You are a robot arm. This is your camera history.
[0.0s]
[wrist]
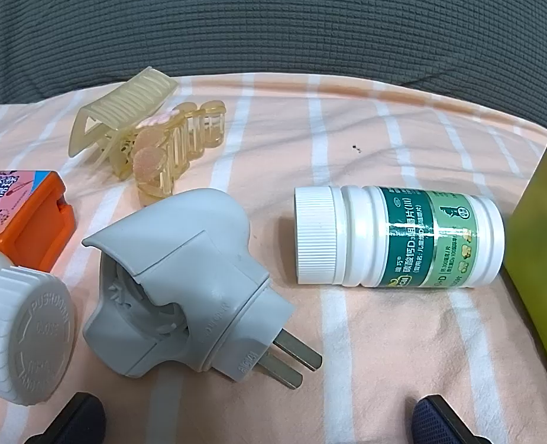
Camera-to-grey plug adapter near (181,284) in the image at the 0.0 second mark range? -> Depth: 10.0 centimeters.
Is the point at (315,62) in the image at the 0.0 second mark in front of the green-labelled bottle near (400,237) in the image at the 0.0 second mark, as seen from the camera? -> No
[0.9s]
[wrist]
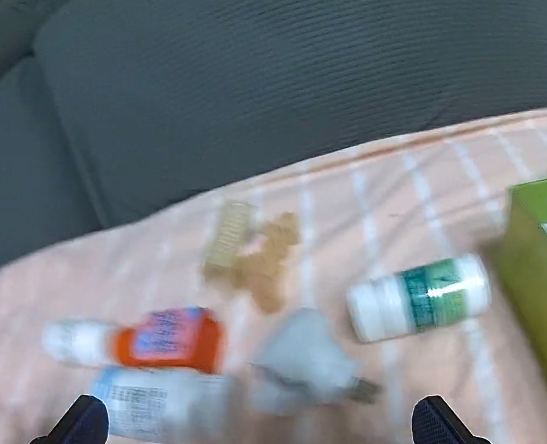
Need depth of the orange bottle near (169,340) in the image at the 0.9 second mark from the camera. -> It's 25.6 centimeters away.
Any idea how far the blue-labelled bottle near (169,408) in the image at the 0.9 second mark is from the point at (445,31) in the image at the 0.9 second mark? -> Roughly 44.4 centimeters in a straight line.
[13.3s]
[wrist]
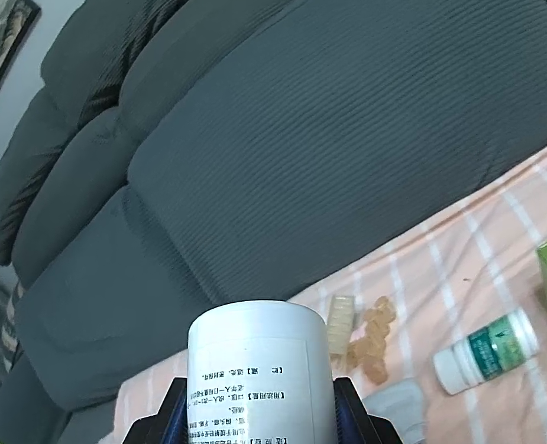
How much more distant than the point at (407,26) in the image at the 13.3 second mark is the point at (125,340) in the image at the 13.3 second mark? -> 26.5 centimeters, approximately.
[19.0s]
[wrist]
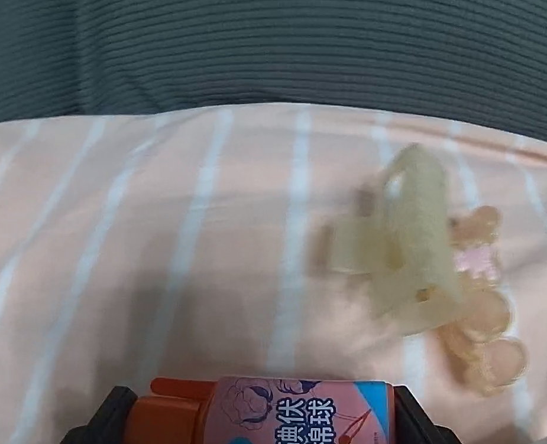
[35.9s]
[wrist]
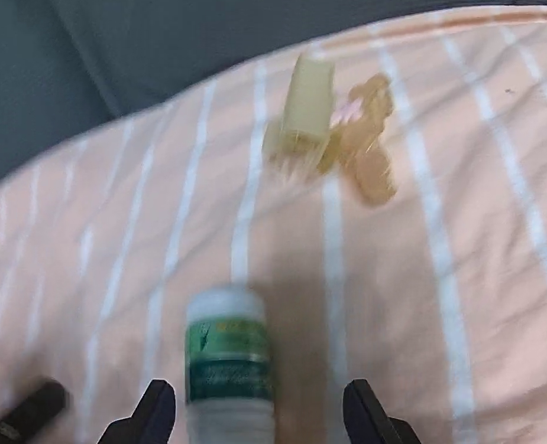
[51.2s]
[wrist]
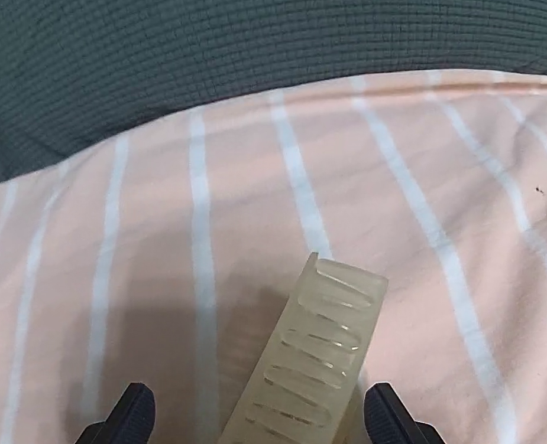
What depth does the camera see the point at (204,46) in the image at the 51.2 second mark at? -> Close to 22.7 centimeters.
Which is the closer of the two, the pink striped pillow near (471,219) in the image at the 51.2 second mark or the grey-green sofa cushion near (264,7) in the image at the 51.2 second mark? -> The pink striped pillow is in front.
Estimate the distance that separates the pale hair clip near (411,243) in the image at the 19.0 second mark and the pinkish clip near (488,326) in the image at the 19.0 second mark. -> Roughly 4.6 centimeters.
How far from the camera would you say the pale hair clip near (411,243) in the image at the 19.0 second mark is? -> Its depth is about 14.0 centimeters.
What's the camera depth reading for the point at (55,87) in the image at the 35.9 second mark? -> Roughly 37.1 centimeters.
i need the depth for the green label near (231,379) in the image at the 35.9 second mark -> About 14.3 centimeters.
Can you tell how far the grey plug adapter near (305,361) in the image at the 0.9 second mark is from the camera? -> Estimated at 20.3 centimeters.
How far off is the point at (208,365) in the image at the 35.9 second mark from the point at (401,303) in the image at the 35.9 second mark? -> About 9.5 centimeters apart.
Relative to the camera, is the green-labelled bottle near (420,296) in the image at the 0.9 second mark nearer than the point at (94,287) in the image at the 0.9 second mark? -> Yes
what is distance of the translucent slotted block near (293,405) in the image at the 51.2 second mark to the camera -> It's roughly 8.9 centimeters from the lens.
